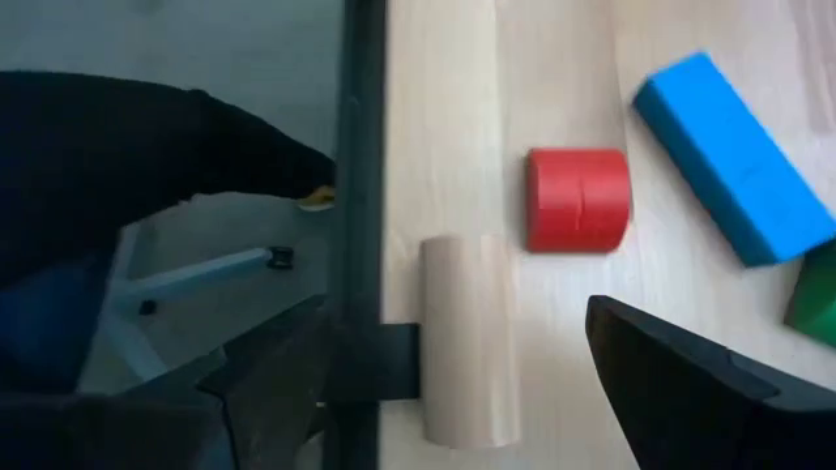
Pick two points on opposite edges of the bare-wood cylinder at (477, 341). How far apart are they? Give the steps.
Actual size ≈ 2.9 cm
Edges: (420, 343), (514, 340)
Size in pixels = √((514 - 420)² + (343 - 340)²) = 94 px
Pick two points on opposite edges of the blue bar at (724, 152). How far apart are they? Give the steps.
Actual size ≈ 7.4 cm
Edges: (663, 68), (799, 255)
Size in pixels = √((799 - 663)² + (255 - 68)²) = 231 px
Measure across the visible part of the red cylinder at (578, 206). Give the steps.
Actual size ≈ 3.4 cm
Edges: (578, 149), (578, 252)
Size in pixels = 252 - 149 = 103 px
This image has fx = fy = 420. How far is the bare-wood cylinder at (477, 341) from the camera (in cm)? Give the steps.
Distance from the camera = focal length · actual size / size in pixels = 420 · 2.9 / 94 = 13.0 cm
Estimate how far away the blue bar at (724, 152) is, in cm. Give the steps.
Distance from the camera = focal length · actual size / size in pixels = 420 · 7.4 / 231 = 13.5 cm
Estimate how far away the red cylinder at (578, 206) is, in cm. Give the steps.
Distance from the camera = focal length · actual size / size in pixels = 420 · 3.4 / 103 = 13.9 cm
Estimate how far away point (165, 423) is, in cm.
4.8
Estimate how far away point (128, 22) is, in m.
1.132
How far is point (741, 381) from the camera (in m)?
0.062
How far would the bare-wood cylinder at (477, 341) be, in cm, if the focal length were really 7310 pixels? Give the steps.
Distance from the camera = focal length · actual size / size in pixels = 7310 · 2.9 / 94 = 225.5 cm
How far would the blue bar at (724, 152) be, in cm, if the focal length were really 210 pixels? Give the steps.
Distance from the camera = focal length · actual size / size in pixels = 210 · 7.4 / 231 = 6.7 cm
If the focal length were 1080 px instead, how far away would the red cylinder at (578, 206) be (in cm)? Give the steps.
Distance from the camera = focal length · actual size / size in pixels = 1080 · 3.4 / 103 = 35.7 cm
